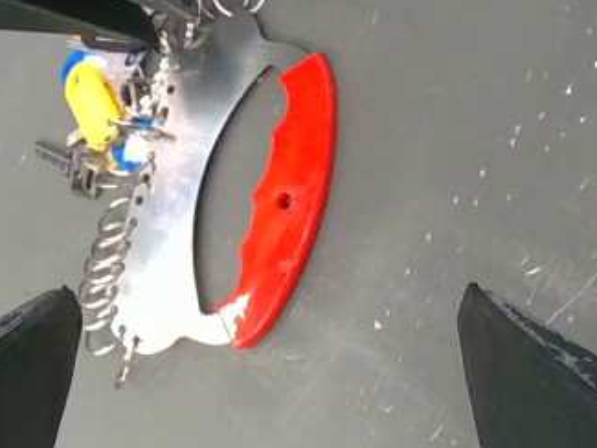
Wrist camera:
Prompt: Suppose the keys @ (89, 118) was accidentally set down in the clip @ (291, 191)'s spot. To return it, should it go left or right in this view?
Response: left

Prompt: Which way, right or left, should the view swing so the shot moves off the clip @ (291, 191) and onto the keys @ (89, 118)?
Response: left

